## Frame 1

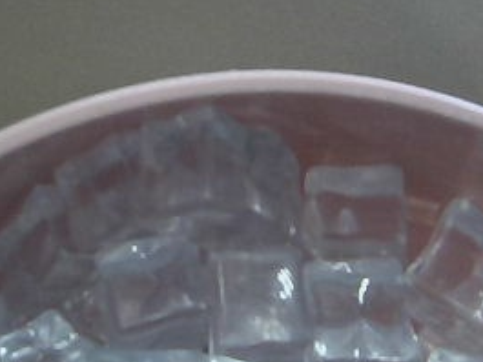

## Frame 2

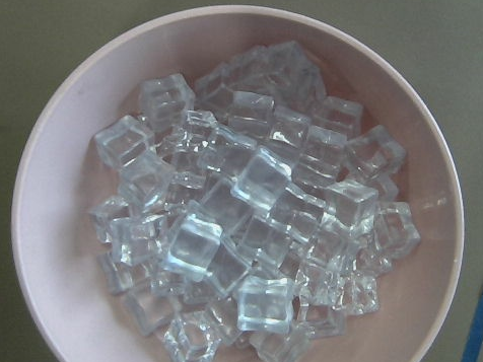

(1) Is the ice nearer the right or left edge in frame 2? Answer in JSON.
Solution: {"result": "left"}
